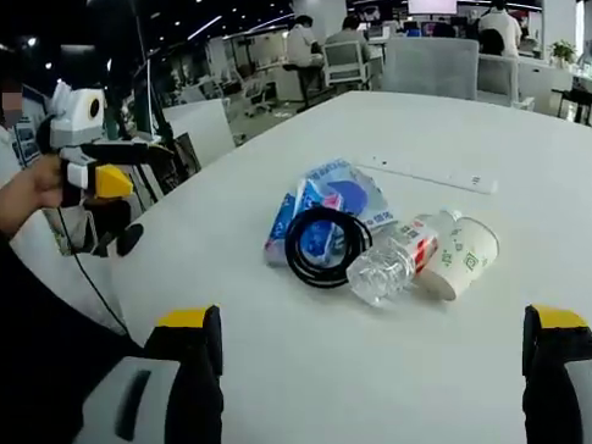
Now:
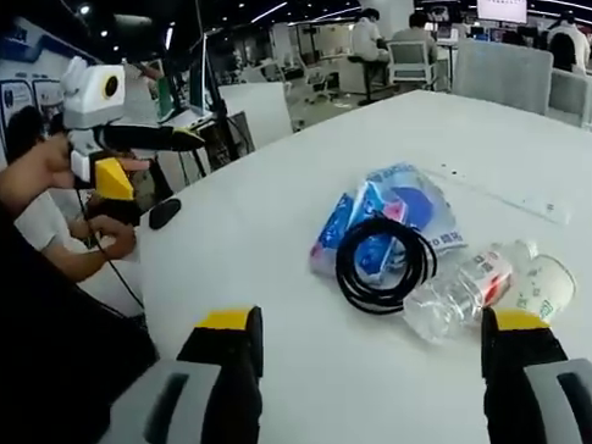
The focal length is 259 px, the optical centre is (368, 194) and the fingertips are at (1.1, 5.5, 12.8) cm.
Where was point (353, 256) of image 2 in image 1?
[299, 243]
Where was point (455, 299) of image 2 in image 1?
[389, 264]
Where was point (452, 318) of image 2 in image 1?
[389, 282]
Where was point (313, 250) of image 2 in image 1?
[266, 246]
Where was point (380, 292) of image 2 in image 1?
[327, 270]
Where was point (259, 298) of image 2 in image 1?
[223, 293]
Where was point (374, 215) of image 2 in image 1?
[312, 206]
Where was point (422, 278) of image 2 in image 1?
[361, 253]
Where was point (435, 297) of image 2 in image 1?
[372, 265]
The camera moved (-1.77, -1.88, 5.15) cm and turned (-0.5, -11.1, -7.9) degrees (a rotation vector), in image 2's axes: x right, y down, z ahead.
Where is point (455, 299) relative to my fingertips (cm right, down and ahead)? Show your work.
In image 1: (389, 264)
Lens distortion: too large to triangulate
Depth ≈ 22.6 cm
Right of the camera ≈ 8.5 cm
Down from the camera ≈ 10.2 cm
Offset = (right, down, depth) - fingertips = (8.5, 10.2, 22.6) - (1.1, 5.5, 12.8) = (7.4, 4.7, 9.8) cm
Between the fingers? no
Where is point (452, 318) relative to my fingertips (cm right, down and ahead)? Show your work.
In image 1: (389, 282)
Lens distortion: too large to triangulate
Depth ≈ 22.3 cm
Right of the camera ≈ 8.2 cm
Down from the camera ≈ 12.2 cm
Offset = (right, down, depth) - fingertips = (8.2, 12.2, 22.3) - (1.1, 5.5, 12.8) = (7.1, 6.7, 9.5) cm
Between the fingers? no
